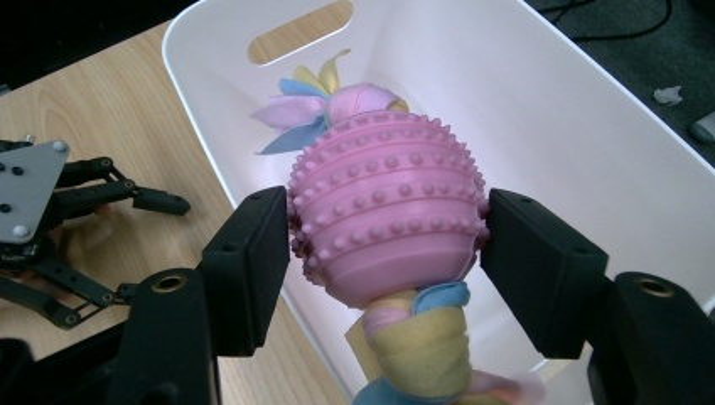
Please report the distance between the lens and the point at (176,211). Tell me briefly.
Approximately 11.9in.
Find the distance between the point at (476,100) and the camera. Answer in a sentence.
I'd estimate 10.4in.
Give me the range from the camera to the point at (402,313). Tell me briefly.
Depth: 3.1in.
How far away does the point at (559,17) sit from the point where this was shot? Tell me briefly.
About 50.6in.
Between the point at (476,100) and the point at (176,211), how far is it? Answer in a sentence.
I get 9.9in.
does the point at (434,318) sit further than 1in away from the lens
Yes.
